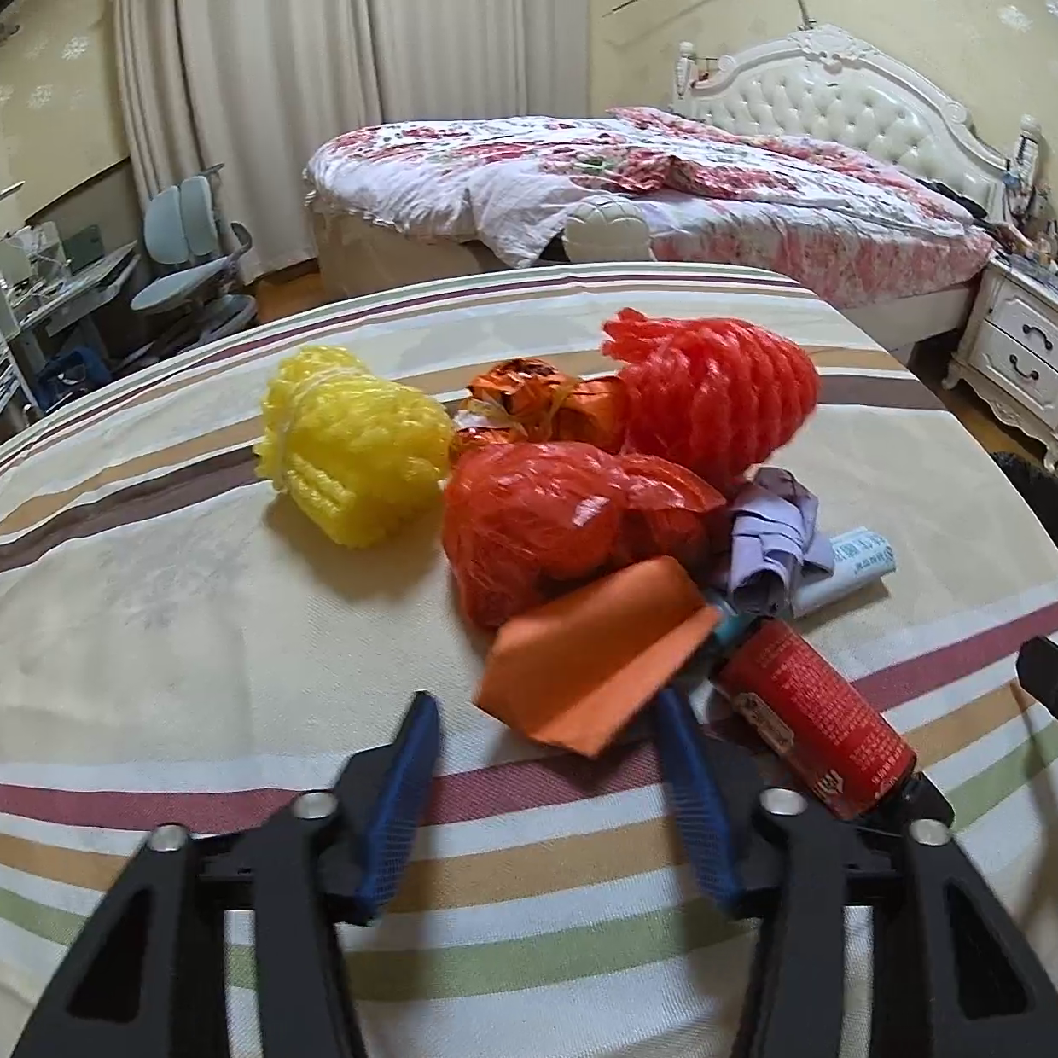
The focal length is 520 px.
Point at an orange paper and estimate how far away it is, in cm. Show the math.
Position in the image: (594, 662)
Edge pixels: (513, 730), (676, 560)
Size in pixels = sqrt((676 - 513)^2 + (730 - 560)^2) = 236 px
True size: about 5.3 cm
Distance from the camera = focal length * true size / size in pixels = 520 * 5.3 / 236 = 11.7 cm
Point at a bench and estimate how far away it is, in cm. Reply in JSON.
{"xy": [112, 614], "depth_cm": 14.6}
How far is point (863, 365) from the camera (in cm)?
23.4
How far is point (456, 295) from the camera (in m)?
0.285
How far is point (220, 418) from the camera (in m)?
0.219
